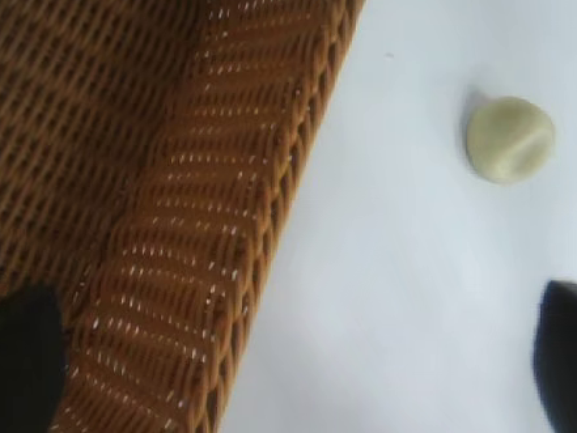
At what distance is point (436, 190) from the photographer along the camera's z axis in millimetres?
433

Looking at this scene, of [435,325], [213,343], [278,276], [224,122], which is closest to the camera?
[213,343]

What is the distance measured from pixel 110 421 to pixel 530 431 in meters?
0.348

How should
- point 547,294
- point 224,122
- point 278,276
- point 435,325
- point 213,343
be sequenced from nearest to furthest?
point 547,294, point 213,343, point 224,122, point 278,276, point 435,325

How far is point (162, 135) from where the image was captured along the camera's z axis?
30.2 cm

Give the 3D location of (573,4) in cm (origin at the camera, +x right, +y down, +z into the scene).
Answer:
(22.3, -16.6, 52.0)

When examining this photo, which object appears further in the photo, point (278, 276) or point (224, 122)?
point (278, 276)

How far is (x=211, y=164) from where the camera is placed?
27.5 cm

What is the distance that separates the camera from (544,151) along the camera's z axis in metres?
0.435

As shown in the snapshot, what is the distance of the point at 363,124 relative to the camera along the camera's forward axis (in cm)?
39.5

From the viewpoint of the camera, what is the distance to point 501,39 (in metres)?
0.469

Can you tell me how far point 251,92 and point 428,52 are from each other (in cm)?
19.0

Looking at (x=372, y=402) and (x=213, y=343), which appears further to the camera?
(x=372, y=402)

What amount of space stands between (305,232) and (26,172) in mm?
154

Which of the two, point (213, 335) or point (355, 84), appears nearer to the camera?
point (213, 335)

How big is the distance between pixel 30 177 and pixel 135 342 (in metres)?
0.080

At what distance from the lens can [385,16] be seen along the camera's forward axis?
1.324 feet

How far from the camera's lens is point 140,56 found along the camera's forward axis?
0.301m

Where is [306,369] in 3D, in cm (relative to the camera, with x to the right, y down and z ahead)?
(1.0, 8.4, 37.7)

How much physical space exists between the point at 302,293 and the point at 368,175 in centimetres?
8.1

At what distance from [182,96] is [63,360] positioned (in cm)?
19.4

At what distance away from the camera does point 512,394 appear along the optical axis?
1.573 ft

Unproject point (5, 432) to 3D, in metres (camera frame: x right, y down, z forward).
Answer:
(-0.043, 0.032, 0.105)
